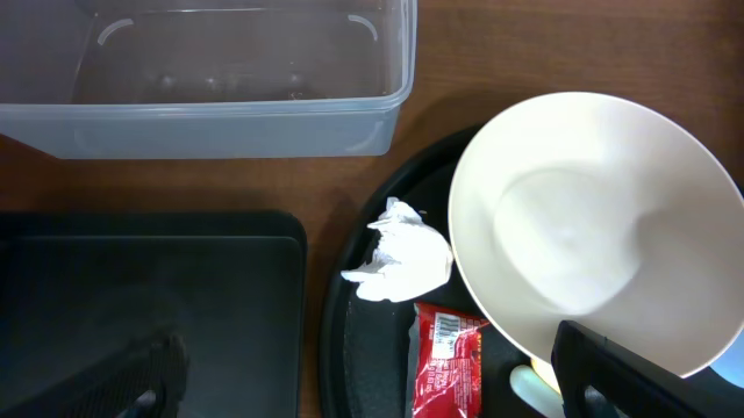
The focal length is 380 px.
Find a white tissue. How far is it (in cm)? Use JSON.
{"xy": [409, 268], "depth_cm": 25.9}
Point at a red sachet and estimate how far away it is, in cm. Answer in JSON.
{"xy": [445, 331], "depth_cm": 26.4}
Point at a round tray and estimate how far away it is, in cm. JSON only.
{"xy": [365, 325], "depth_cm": 27.9}
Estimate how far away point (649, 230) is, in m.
0.30
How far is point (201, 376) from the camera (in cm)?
27.0
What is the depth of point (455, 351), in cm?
26.2
